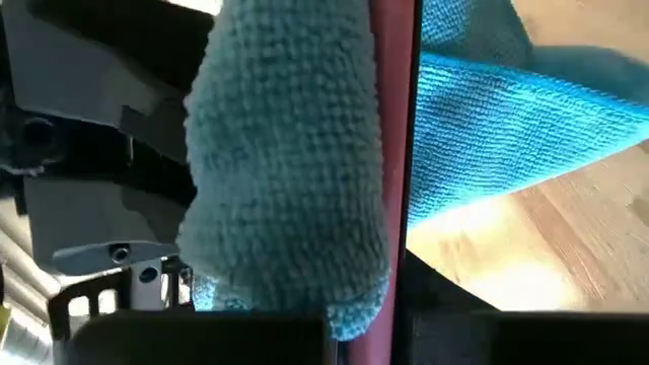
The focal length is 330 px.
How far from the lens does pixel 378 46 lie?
2.56 inches

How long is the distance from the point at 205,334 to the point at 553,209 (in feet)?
1.087

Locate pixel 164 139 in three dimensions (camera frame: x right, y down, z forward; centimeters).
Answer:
(-3.9, -1.1, 7.9)

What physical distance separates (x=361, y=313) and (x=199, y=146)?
0.046 meters

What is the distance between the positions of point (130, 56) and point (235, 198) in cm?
4.9

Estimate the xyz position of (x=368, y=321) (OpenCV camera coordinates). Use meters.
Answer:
(0.008, 0.027, 0.065)

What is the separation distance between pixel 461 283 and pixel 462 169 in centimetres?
37.7

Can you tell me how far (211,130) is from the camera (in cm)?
6.5

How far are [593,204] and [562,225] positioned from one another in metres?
0.037

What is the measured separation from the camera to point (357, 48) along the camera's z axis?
0.063 m

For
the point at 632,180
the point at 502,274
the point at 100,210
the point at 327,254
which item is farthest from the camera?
the point at 502,274

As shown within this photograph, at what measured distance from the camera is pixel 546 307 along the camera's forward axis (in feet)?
0.999

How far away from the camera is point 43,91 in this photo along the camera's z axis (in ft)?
0.271

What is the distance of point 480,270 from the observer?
0.419 m

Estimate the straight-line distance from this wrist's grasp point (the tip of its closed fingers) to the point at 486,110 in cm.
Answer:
8.5

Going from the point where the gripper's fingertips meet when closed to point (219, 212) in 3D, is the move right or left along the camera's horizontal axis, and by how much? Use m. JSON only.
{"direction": "left", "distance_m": 0.032}

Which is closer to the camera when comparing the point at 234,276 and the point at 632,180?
the point at 234,276

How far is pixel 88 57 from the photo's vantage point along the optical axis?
0.264 ft

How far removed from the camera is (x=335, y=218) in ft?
0.211

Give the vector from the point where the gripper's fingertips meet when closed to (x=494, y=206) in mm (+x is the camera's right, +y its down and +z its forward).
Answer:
(184, 5, 269)

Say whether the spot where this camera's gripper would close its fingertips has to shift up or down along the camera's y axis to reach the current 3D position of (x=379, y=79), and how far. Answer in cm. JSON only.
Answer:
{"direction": "up", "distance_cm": 4.1}

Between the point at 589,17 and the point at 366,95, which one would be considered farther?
the point at 589,17

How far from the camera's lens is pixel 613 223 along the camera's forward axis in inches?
9.20

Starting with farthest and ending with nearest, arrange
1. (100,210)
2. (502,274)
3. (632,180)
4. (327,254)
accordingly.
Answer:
(502,274)
(632,180)
(100,210)
(327,254)

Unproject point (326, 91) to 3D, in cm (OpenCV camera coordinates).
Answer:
(0.0, -1.8, 6.4)

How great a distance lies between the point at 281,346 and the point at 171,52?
0.079 meters
